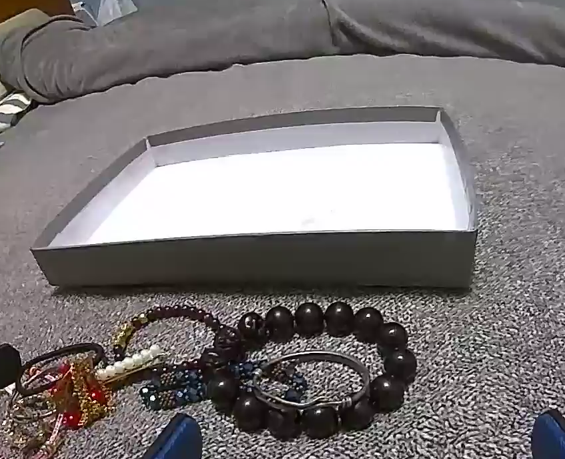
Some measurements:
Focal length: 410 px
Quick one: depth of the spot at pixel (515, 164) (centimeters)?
approximately 29.5 centimeters

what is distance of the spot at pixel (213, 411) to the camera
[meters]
approximately 0.168 meters

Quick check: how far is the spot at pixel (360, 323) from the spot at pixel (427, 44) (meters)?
approximately 0.631 meters

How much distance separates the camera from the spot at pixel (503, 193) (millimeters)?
approximately 263 millimeters

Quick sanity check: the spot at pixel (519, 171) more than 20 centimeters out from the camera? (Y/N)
Y

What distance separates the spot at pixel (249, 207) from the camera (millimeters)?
approximately 308 millimeters

